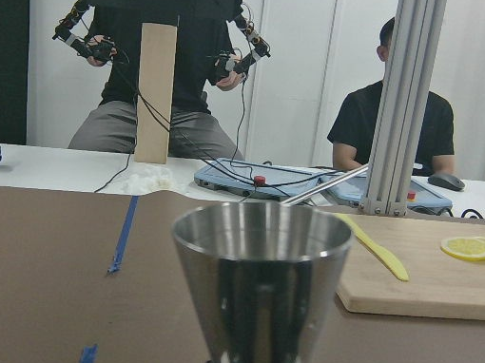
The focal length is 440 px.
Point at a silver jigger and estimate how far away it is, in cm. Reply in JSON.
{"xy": [261, 263], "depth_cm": 10.9}
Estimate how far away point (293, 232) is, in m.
0.137
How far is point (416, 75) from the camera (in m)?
0.661
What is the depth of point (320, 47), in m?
2.595
